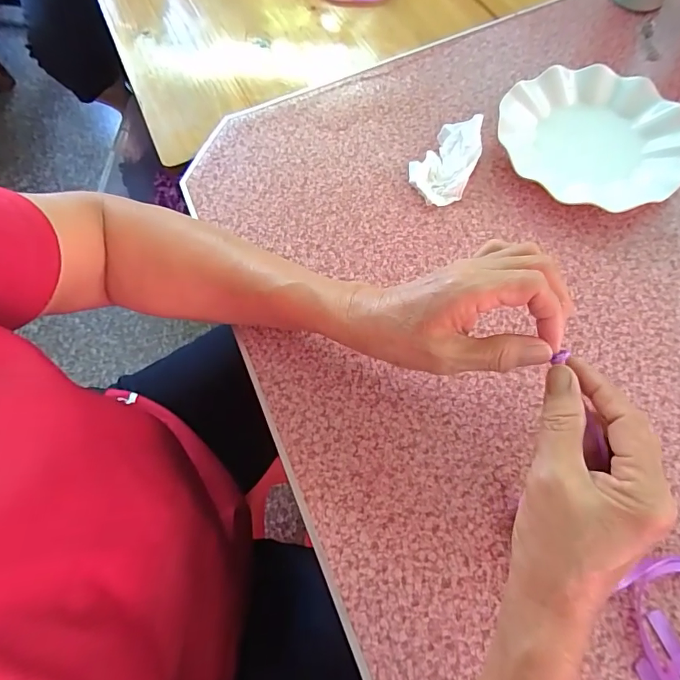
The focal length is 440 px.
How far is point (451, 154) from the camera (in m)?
0.421
